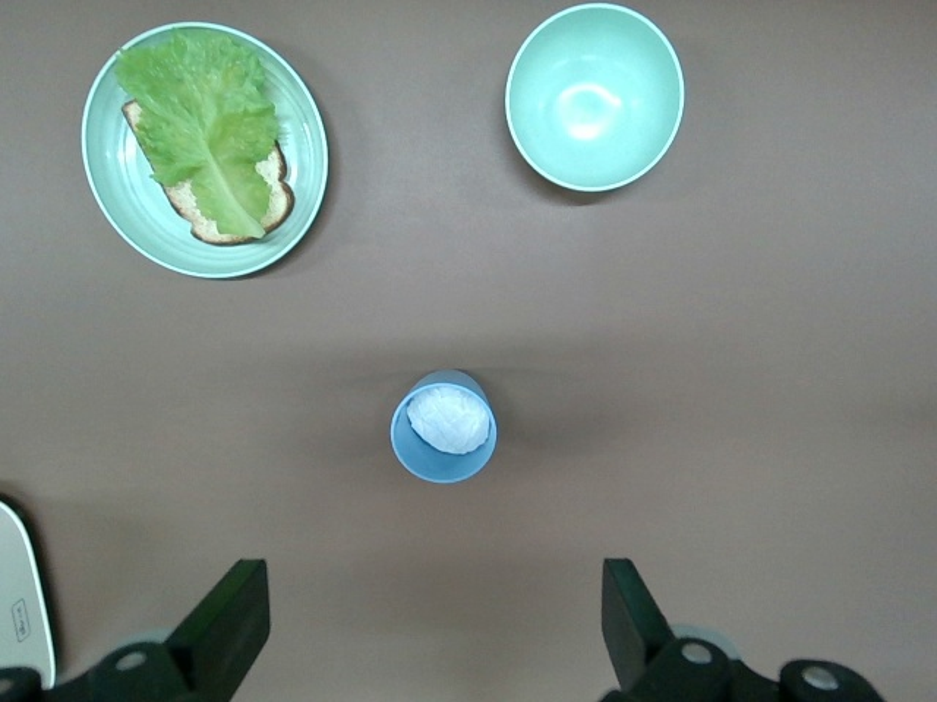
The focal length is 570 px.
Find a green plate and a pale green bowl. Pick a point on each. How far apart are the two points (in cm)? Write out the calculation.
Green plate: at (132, 198), depth ≈ 47.8 cm
Pale green bowl: at (593, 95), depth ≈ 46.4 cm
Difference in the image plane ≈ 39.7 cm
Depth difference = 47.8 - 46.4 = 1.4 cm
Straight-line distance = √(difference in the image plane² + depth difference²) = √(39.7² + 1.4²) = 39.7 cm
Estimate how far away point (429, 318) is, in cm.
51.0
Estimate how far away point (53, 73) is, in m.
0.47
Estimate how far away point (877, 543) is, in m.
0.56
